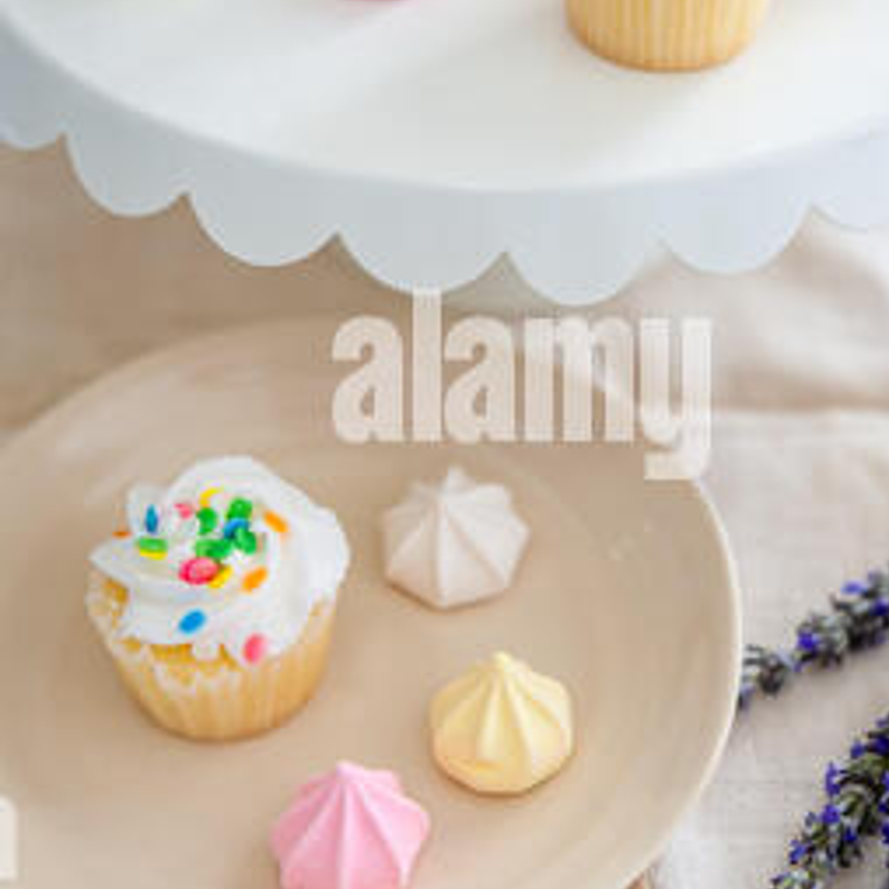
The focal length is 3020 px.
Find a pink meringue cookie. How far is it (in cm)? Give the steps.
Pixel: (348, 838)
Edge pixels: (281, 880), (414, 803)
Span in the image = √((414 − 281)² + (880 − 803)²) = 154 px
Actual span ≈ 3.0 cm
Depth = focal length × actual span ÷ span in the image = 3020 × 3.0 ÷ 154 = 58.8 cm
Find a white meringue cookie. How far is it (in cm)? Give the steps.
Pixel: (453, 540)
Edge pixels: (386, 554), (526, 526)
Span in the image = √((526 − 386)² + (554 − 526)²) = 143 px
Actual span ≈ 3.1 cm
Depth = focal length × actual span ÷ span in the image = 3020 × 3.1 ÷ 143 = 65.5 cm
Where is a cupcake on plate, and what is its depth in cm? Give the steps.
Pixel: (218, 600)
Edge pixels: (197, 736), (243, 460)
Span in the image = √((243 − 197)² + (736 − 460)²) = 280 px
Actual span ≈ 5.7 cm
Depth = focal length × actual span ÷ span in the image = 3020 × 5.7 ÷ 280 = 61.5 cm
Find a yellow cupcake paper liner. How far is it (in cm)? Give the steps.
Pixel: (211, 680)
Edge pixels: (110, 652), (313, 691)
Span in the image = √((313 − 110)² + (691 − 652)²) = 207 px
Actual span ≈ 4.2 cm
Depth = focal length × actual span ÷ span in the image = 3020 × 4.2 ÷ 207 = 61.3 cm
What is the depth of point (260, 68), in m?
0.61
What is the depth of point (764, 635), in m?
0.68
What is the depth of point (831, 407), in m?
0.73
